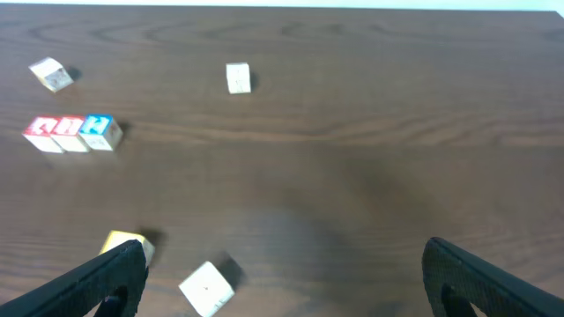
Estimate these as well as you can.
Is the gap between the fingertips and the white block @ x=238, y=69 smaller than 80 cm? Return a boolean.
true
